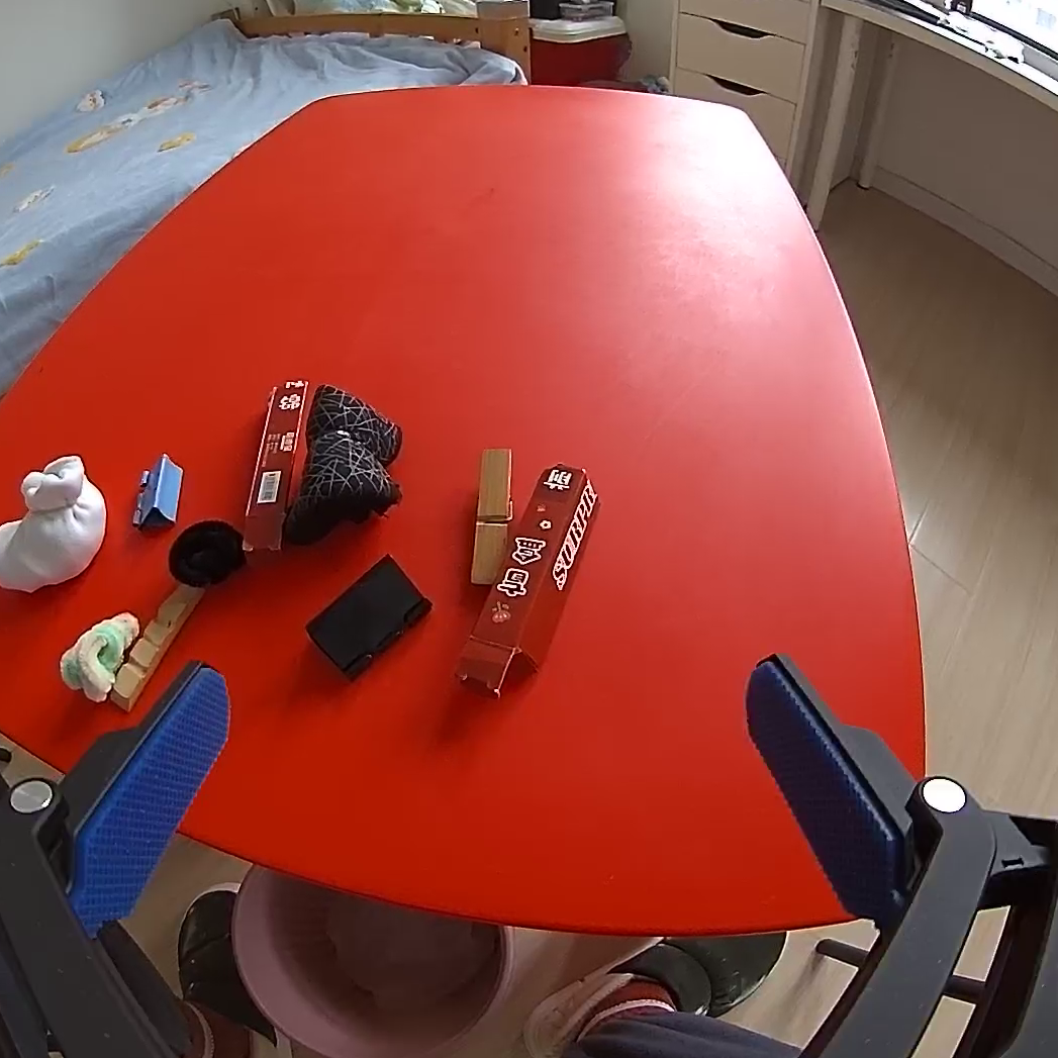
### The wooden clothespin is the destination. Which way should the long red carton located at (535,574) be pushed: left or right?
left

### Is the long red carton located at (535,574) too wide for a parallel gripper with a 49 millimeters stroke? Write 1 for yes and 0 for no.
0

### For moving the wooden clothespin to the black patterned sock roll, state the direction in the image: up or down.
up

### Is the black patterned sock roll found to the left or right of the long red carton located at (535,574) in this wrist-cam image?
left

